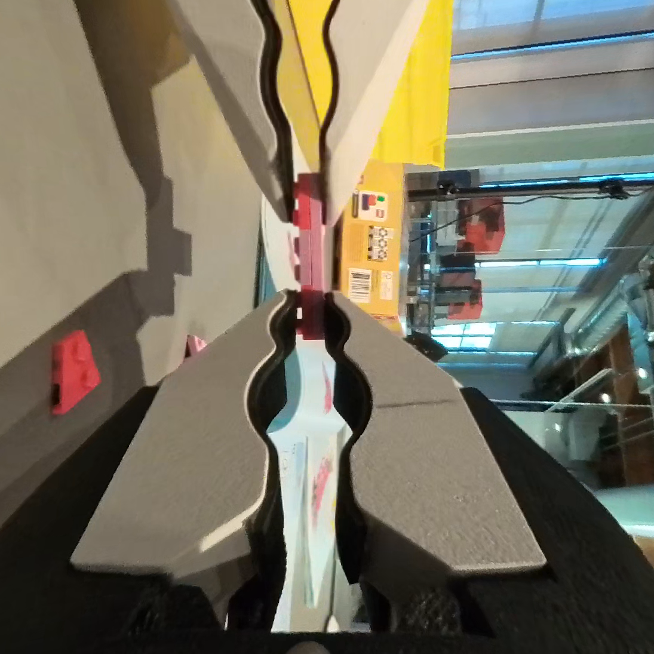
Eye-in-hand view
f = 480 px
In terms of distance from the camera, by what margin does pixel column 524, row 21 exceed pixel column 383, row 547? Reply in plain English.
3.040 meters farther.
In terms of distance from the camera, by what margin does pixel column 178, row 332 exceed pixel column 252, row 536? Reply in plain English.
0.110 meters farther.
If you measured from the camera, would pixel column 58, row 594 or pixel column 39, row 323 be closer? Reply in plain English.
Pixel column 58, row 594 is closer to the camera.
